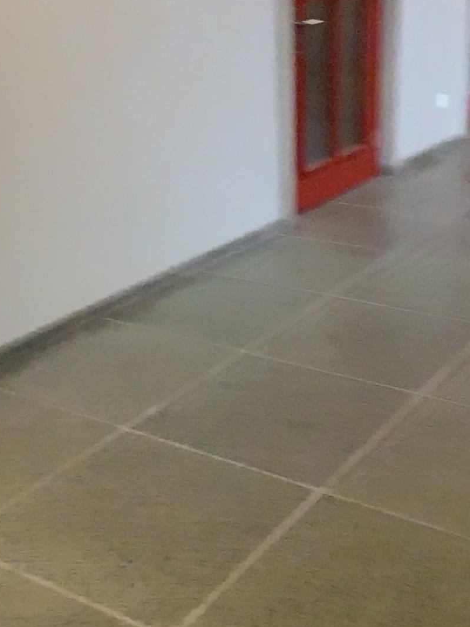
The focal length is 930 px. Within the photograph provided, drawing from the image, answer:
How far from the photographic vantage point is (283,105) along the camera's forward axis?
4926mm

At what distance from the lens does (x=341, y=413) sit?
2905 mm

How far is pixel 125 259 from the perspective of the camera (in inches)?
157

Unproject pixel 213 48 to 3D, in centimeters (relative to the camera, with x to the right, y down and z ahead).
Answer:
(-10, -123, 432)

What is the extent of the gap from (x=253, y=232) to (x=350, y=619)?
9.63ft

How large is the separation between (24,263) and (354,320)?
1.27m

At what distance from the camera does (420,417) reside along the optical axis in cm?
287

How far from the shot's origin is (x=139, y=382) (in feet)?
10.4

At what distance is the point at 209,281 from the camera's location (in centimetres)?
411

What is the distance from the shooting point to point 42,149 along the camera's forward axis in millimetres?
3452

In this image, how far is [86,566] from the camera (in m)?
2.22

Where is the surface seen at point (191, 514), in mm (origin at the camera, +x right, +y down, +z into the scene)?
(-112, 521, 2418)

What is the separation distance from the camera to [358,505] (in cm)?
243

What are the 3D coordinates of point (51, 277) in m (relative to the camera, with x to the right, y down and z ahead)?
(-0.71, -0.14, 3.61)

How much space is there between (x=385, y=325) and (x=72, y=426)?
1.31 metres
